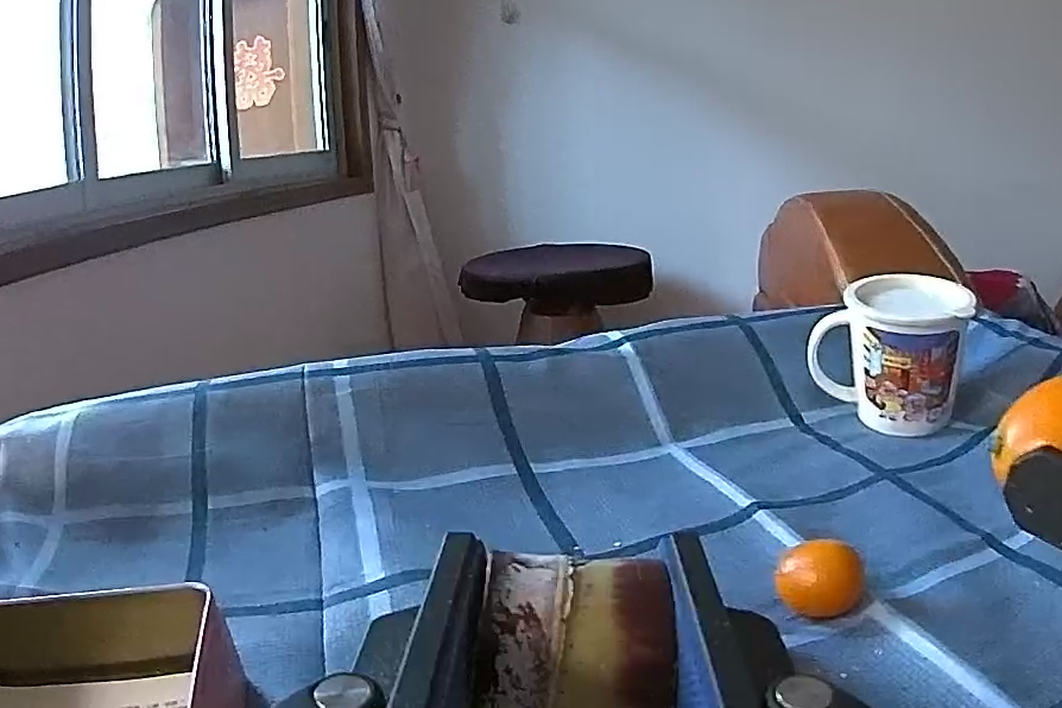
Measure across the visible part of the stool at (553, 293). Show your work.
Physical span: about 55.8 cm
Endpoints: (473, 299), (652, 286)
Span in the image = sqrt((652 - 473)^2 + (299 - 286)^2) = 179 px
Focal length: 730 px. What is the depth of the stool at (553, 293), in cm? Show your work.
Distance from the camera = focal length * physical span / span in the image = 730 * 55.8 / 179 = 227.6 cm
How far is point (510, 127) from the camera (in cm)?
263.6
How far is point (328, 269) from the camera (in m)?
2.231
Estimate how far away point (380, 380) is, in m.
0.495
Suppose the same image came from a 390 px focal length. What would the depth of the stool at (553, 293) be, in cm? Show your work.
Distance from the camera = focal length * physical span / span in the image = 390 * 55.8 / 179 = 121.6 cm
